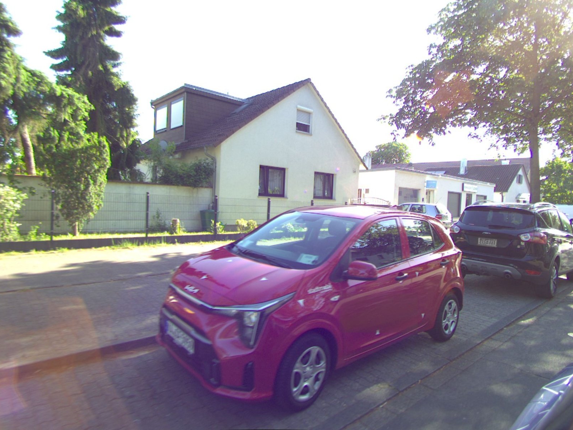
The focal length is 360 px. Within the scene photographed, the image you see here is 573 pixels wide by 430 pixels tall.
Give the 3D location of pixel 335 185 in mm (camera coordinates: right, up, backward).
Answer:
(2402, 1437, -17849)

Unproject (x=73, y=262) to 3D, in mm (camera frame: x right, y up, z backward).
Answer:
(-3868, -832, -6271)

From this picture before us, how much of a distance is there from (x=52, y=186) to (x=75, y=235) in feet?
4.21

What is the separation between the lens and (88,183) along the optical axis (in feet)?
28.0

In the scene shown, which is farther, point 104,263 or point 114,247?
point 114,247

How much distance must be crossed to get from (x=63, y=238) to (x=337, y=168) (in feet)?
41.4

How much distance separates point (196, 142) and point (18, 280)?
31.3 feet

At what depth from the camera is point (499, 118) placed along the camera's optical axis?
17.3m

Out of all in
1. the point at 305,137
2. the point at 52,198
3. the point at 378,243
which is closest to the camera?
the point at 378,243

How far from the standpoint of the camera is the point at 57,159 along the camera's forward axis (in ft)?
26.8

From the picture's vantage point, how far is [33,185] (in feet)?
31.2

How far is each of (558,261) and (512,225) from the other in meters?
1.00

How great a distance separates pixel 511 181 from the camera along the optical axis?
36.8m

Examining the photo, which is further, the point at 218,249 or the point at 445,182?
the point at 445,182

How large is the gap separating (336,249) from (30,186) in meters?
9.28

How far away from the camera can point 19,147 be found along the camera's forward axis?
382 inches

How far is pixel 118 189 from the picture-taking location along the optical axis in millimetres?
11060

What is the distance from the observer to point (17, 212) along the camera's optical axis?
26.4 feet

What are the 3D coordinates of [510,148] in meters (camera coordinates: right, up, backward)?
(12.29, 3.53, -20.22)

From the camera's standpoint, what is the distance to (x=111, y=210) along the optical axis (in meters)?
10.9

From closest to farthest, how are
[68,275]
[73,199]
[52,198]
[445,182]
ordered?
[68,275], [52,198], [73,199], [445,182]

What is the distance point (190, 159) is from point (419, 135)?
9.10 meters

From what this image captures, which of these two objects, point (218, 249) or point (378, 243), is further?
point (378, 243)
